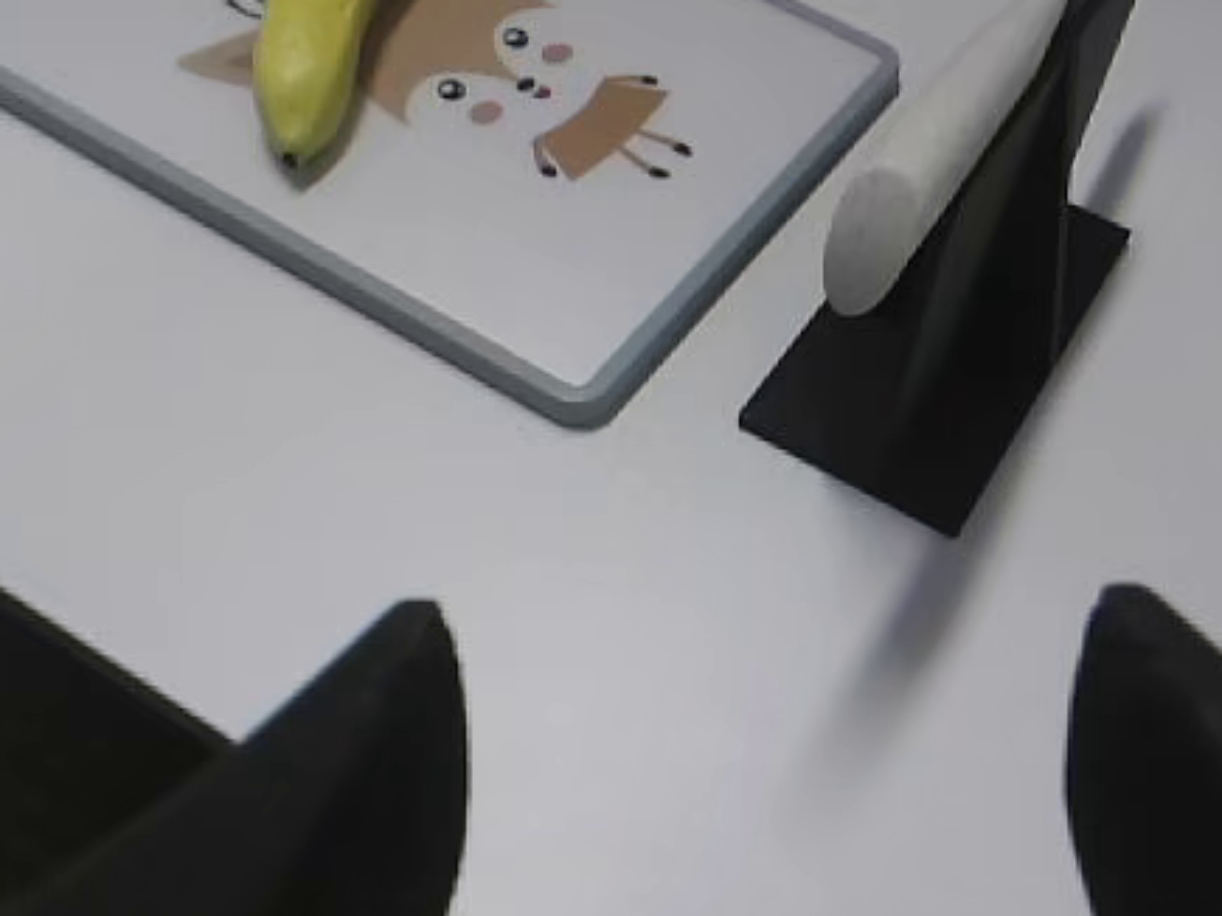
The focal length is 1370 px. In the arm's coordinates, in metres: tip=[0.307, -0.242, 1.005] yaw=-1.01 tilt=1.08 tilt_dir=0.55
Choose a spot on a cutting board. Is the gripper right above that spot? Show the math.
Cutting board: pixel (596, 119)
Going straight down, the gripper lands: below the picture
Gap right in the picture ≈ -0.053 m
Gap up in the picture ≈ 0.335 m
Picture right, in the arm's axes = (cos(yaw), sin(yaw)) = (cos(-1.01), sin(-1.01)) = (0.532, -0.847)
Picture up, in the arm's axes = (-sin(yaw), cos(yaw)) = (0.847, 0.532)
Move = gap right * picture right + gap up * picture up = -0.053 * (0.532, -0.847) + 0.335 * (0.847, 0.532) = (0.256, 0.223) m
New position = tip + move = (0.307, -0.242) + (0.256, 0.223) = (0.563, -0.019) m
Distance to move = sqrt(0.256^2 + 0.223^2) = 0.340 m
Lined up (within 0.02 m)? 0.340 >= 0.02, so no
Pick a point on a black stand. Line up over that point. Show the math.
Black stand: pixel (908, 397)
Going straight down, the gripper lands: below the picture
Gap right in the picture ≈ 0.048 m
Gap up in the picture ≈ 0.194 m
Picture right, in the arm's axes = (cos(yaw), sin(yaw)) = (cos(-1.01), sin(-1.01)) = (0.532, -0.847)
Picture up, in the arm's axes = (-sin(yaw), cos(yaw)) = (0.847, 0.532)
Move = gap right * picture right + gap up * picture up = 0.048 * (0.532, -0.847) + 0.194 * (0.847, 0.532) = (0.190, 0.063) m
New position = tip + move = (0.307, -0.242) + (0.190, 0.063) = (0.497, -0.179) m
Distance to move = sqrt(0.190^2 + 0.063^2) = 0.200 m
Lined up already (within 0.02 m)? 0.200 >= 0.02, so no
